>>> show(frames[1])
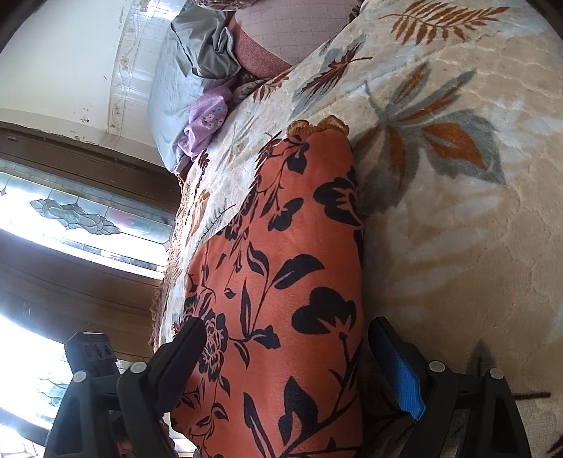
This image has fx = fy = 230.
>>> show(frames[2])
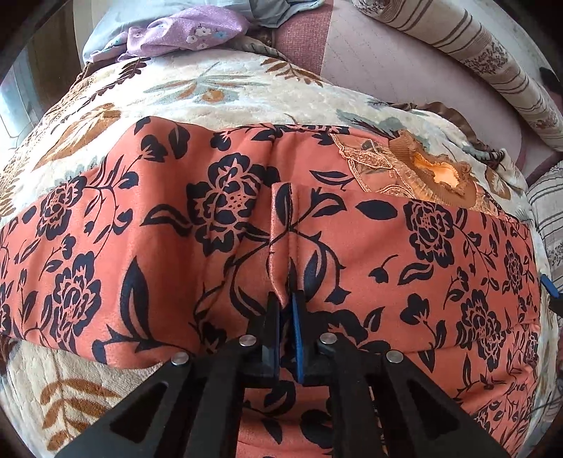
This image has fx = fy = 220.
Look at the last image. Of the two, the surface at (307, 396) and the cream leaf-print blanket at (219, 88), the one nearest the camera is the surface at (307, 396).
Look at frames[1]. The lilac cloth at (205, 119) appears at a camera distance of 0.516 m.
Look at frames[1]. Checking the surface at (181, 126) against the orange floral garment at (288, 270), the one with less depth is the orange floral garment at (288, 270).
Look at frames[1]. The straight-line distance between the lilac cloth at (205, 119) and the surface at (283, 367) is 0.574 m.
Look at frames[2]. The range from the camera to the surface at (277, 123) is 0.195 m.
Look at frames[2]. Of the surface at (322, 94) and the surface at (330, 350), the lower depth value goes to the surface at (330, 350).
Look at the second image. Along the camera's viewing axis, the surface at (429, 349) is 0.110 m out.
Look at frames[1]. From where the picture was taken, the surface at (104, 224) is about 0.896 m away.
